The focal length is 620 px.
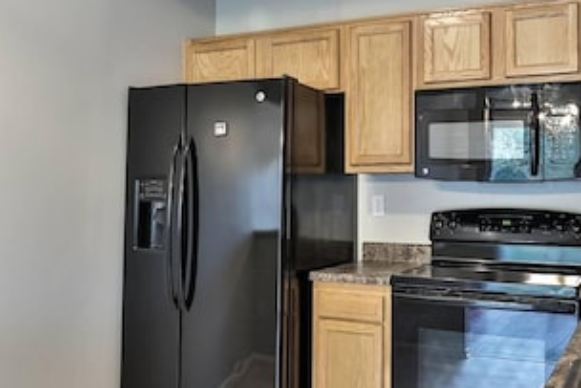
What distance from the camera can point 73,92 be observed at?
2.96m

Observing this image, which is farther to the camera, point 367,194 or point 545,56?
point 367,194

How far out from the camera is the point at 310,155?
9.81 ft

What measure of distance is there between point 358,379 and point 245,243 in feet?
2.65

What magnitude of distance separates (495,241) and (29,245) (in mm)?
2121

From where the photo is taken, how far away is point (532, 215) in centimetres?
288

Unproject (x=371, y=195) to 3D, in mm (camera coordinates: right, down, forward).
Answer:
(457, 10, 3389)

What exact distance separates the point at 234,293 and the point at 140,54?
1367mm

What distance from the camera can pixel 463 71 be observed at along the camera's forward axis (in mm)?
2822

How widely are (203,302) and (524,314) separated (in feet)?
4.74

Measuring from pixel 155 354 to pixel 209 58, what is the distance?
162 centimetres

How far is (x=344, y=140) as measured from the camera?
10.3ft

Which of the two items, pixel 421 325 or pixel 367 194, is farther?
pixel 367 194

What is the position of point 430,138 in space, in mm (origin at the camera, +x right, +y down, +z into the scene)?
(670, -263, 2869)

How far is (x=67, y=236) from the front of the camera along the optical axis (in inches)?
115

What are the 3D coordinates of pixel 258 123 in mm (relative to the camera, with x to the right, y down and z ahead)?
(-137, -324, 2843)

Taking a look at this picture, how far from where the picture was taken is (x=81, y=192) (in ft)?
9.80

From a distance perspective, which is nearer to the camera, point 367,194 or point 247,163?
point 247,163

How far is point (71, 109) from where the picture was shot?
2949 mm

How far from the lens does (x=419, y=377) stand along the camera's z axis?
2630 millimetres

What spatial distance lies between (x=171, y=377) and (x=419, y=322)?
123 centimetres
